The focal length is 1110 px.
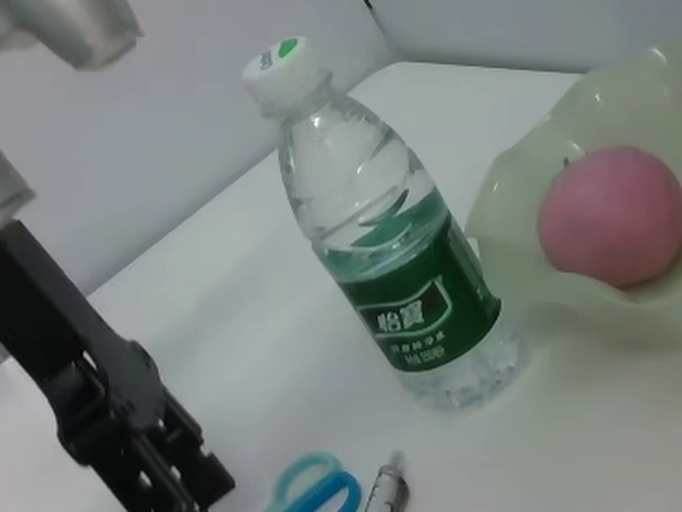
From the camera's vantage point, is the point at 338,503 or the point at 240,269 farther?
the point at 240,269

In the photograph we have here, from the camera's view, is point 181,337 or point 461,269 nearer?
point 461,269

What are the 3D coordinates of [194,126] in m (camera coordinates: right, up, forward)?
(-0.118, 0.105, 0.902)

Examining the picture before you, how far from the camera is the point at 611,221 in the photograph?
1.566ft

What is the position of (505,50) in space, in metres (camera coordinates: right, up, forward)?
(0.120, 0.149, 0.805)

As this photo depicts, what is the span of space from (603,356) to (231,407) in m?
0.23

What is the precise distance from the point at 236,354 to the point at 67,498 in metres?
0.12

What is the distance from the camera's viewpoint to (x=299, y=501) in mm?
503

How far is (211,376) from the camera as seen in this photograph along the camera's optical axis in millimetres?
662

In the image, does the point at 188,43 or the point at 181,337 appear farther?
the point at 188,43

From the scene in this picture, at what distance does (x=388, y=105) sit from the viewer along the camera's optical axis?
2.880ft

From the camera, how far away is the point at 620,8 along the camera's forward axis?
65.5 cm

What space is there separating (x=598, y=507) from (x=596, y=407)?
55 millimetres

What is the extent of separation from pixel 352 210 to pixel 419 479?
121 millimetres

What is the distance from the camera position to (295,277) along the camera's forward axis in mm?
713

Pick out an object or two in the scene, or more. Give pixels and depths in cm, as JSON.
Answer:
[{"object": "bottle", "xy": [384, 244], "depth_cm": 46.3}, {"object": "pink peach", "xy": [618, 216], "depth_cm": 47.7}]

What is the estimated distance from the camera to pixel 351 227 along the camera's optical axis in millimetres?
461

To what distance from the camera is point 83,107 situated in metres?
0.86
